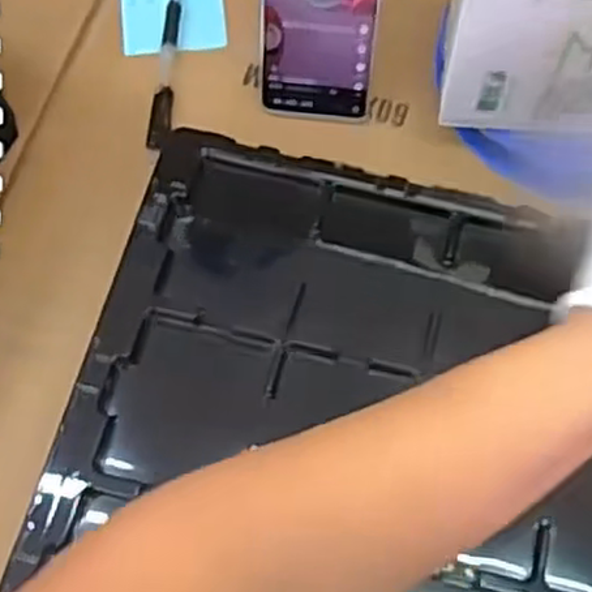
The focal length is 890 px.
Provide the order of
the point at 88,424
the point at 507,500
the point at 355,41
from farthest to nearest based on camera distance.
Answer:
1. the point at 355,41
2. the point at 88,424
3. the point at 507,500

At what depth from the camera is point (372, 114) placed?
2.088ft

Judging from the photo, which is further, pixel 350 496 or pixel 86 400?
pixel 86 400

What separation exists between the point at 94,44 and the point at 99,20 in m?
0.02

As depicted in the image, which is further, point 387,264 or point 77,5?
point 77,5

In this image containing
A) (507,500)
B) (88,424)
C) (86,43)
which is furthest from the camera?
(86,43)

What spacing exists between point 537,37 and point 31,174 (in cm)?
34.6

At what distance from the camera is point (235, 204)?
1.788 feet

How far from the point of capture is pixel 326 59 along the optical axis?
605 mm

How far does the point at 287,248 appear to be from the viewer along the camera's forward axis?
1.751ft

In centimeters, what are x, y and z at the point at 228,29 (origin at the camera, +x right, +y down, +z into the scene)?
(-5.0, -20.0, 66.8)

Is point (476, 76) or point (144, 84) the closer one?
point (476, 76)

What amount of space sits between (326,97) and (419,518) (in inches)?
14.69

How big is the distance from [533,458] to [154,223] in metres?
0.30

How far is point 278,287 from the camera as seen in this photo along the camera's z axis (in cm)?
52.8

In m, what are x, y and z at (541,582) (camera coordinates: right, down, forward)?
(0.130, 0.151, 0.461)

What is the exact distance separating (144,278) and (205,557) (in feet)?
0.80

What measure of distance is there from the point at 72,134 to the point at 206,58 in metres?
0.11

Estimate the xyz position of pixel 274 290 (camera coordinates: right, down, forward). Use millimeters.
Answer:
(-12, -4, 527)

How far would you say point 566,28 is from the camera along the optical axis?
491 mm

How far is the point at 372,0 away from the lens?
0.58 meters

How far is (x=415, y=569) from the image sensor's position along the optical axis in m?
0.33

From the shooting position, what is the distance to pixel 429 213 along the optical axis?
53.4 cm
